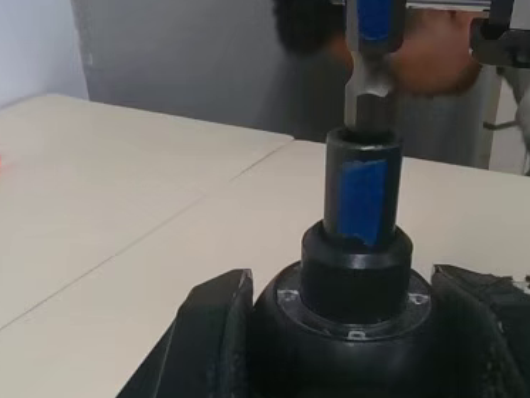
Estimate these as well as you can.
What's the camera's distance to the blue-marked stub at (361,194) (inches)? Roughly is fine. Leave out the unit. 3
